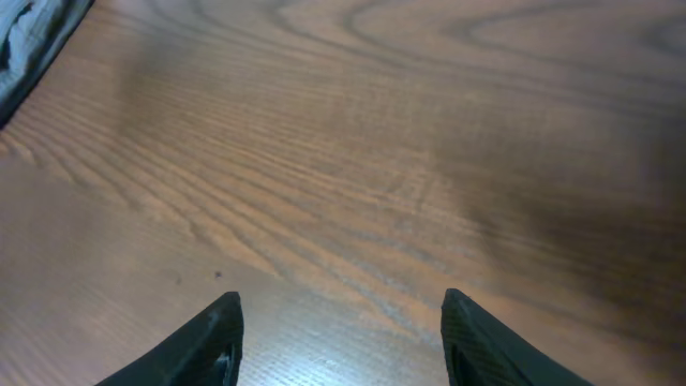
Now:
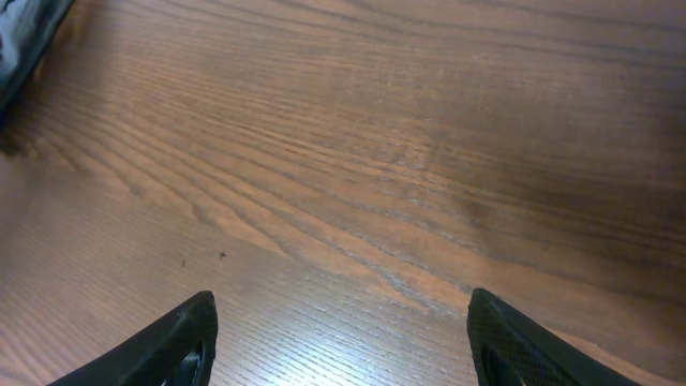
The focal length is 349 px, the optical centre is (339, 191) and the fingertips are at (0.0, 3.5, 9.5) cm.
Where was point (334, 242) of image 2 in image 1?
[330, 267]
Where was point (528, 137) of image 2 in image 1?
[520, 174]
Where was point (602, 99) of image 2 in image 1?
[591, 142]
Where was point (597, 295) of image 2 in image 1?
[585, 332]
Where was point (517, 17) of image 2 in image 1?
[511, 60]
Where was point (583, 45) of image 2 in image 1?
[574, 90]
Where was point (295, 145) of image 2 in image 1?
[295, 169]
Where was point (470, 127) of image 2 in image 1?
[465, 161]
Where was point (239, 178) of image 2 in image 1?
[239, 199]
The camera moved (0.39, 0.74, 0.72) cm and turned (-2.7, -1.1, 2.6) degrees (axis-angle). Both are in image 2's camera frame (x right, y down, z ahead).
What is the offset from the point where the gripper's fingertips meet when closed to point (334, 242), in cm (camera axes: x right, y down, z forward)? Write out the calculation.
Match in image 1: (330, 267)
Lens distortion: small
With the camera's turn undone = (330, 267) rotated by (2.7, 1.1, -2.6) degrees = (340, 250)
Shift in y = 250 - 242 = 8 px, too small to triangulate
Estimated depth ≈ 25.4 cm
Right of the camera = (x - centre x) · depth / focal length = (334 - 339) · 25.4 / 349 = -0.4 cm
Down from the camera = (y - centre y) · depth / focal length = (242 - 191) · 25.4 / 349 = 3.7 cm
Offset = (right, down, depth) - fingertips = (-0.4, 3.7, 25.4) - (0.0, 3.5, 9.5) = (-0.4, 0.2, 15.9) cm
Would the fingertips close on that exact spot? no
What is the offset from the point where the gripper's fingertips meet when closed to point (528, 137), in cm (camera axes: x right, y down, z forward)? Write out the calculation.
Match in image 1: (520, 174)
Lens distortion: small
With the camera's turn undone = (520, 174) rotated by (2.7, 1.1, -2.6) degrees = (528, 149)
Shift in y = 149 - 137 = 12 px
Pixels from centre = 149 - 191 = -42 px
Depth = (focal length · move down - pixels from centre · move ahead) / shift = (349 · 0.74 - (-42) · 0.72) / 12 = (258.26 - (-30.24)) / 12 = 288.5 / 12 = 24.0 cm
Right of the camera = (x - centre x) · depth / focal length = (528 - 339) · 24.0 / 349 = 13.0 cm
Down from the camera = (y - centre y) · depth / focal length = (137 - 191) · 24.0 / 349 = -3.7 cm
Offset = (right, down, depth) - fingertips = (13.0, -3.7, 24.0) - (0.0, 3.5, 9.5) = (13.0, -7.2, 14.5) cm
Would the fingertips close on that exact spot? no
